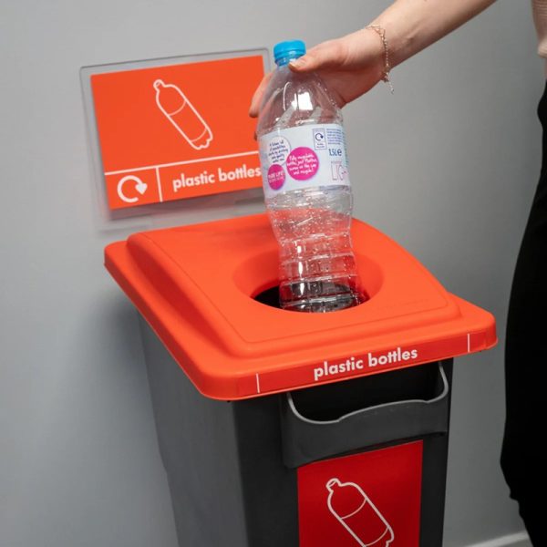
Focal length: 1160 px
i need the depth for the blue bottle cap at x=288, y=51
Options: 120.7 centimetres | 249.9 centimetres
120.7 centimetres
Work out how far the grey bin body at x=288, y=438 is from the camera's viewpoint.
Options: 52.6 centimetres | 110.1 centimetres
110.1 centimetres
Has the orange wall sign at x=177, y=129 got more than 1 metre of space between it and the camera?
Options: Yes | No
Yes
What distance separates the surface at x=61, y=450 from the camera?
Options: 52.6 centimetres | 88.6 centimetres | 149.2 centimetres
149.2 centimetres
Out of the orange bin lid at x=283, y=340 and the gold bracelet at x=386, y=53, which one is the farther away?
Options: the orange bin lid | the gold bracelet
the gold bracelet
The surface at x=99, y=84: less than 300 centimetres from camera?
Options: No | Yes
Yes
